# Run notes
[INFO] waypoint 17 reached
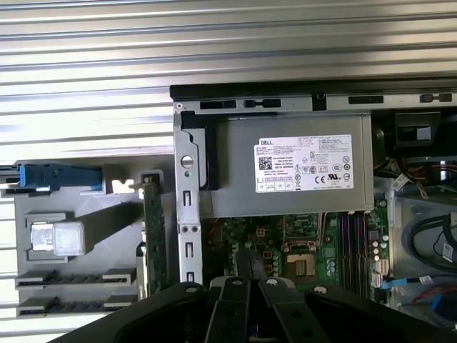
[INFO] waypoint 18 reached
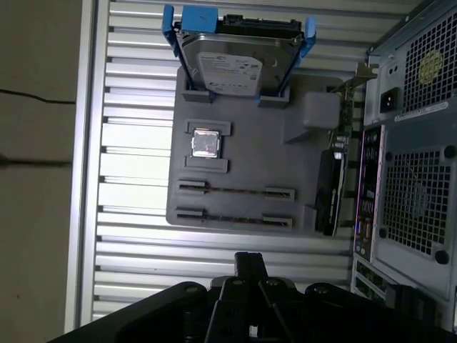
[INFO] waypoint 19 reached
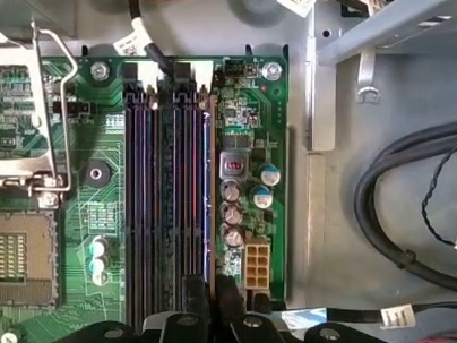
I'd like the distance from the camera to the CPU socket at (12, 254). 18.5 centimeters.
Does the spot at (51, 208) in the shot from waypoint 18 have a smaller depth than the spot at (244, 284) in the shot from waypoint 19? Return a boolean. False
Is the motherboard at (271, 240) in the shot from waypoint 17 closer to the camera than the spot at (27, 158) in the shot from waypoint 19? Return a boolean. False
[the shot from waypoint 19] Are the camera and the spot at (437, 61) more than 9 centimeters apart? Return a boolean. True
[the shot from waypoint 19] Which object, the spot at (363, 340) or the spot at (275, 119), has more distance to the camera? The spot at (275, 119).
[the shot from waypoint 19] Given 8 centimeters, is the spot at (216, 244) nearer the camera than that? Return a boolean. False
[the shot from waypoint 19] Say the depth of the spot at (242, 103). 18.7 centimeters.
